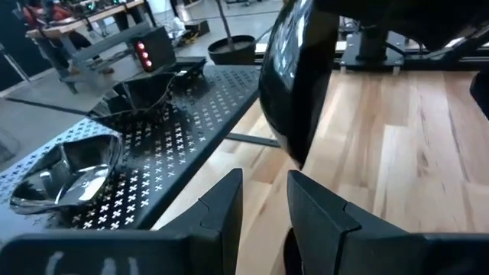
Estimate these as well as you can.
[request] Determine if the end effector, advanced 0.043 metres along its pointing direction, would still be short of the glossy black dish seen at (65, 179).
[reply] Yes.
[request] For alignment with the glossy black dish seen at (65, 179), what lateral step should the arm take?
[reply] Left by 0.165 metres.
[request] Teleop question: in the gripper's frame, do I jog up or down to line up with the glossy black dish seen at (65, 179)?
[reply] Down.
